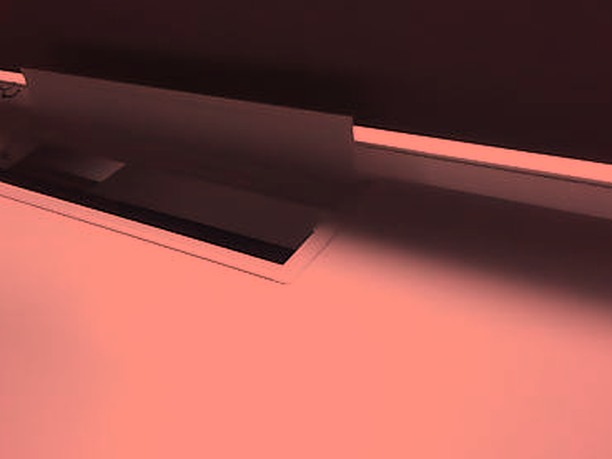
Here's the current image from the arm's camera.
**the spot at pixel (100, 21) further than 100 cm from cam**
No.

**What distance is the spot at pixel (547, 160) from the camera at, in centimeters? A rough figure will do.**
50 cm.

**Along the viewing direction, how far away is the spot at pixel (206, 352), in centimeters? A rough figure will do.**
44 cm.

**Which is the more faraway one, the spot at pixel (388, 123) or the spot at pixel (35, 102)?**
The spot at pixel (35, 102).

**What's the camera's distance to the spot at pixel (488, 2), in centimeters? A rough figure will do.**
46 cm.

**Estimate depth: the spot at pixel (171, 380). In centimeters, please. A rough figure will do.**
43 cm.

